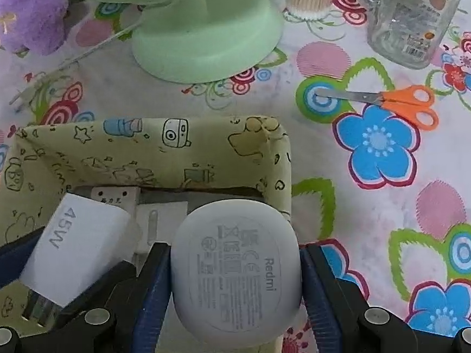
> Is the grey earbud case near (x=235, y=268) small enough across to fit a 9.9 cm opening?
yep
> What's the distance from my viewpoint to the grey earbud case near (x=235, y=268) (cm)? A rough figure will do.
It's about 10 cm away.
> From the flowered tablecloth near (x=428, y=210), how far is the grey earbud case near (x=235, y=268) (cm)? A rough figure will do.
Close to 22 cm.
